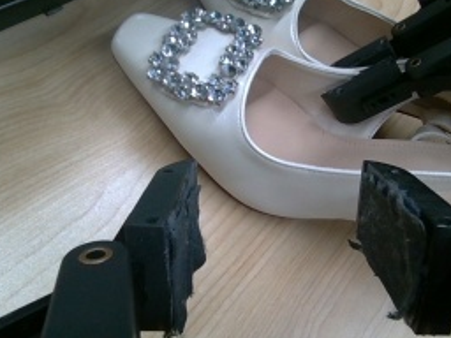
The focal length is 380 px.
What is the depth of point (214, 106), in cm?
17.1
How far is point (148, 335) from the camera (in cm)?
16.0
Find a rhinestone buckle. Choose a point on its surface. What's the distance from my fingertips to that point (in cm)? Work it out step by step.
Where the fingertips would meet: pixel (275, 191), depth ≈ 11.2 cm
Rhinestone buckle: pixel (207, 92), depth ≈ 16.8 cm
Forward = object depth - fingertip depth = 16.8 - 11.2 = 5.6 cm
Right of the fingertips ≈ -2.5 cm
Down from the fingertips ≈ -4.3 cm
Total distance = √(forward² + right² + down²) = √(5.6² + (-2.5)² + (-4.3)²) = 7.5 cm
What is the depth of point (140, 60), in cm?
17.7
